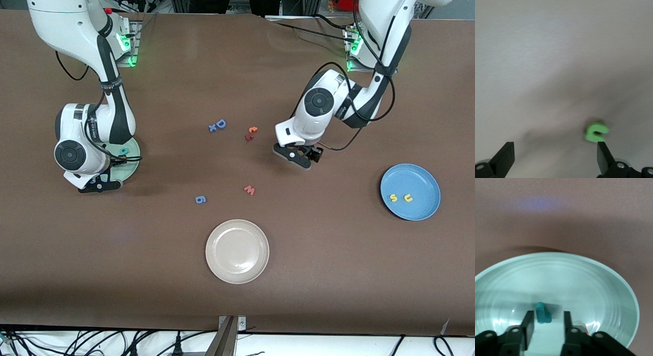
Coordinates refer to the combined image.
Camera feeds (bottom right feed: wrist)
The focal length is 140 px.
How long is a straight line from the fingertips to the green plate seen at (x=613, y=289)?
0.079 meters
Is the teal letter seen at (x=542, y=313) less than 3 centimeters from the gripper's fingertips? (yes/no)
Yes
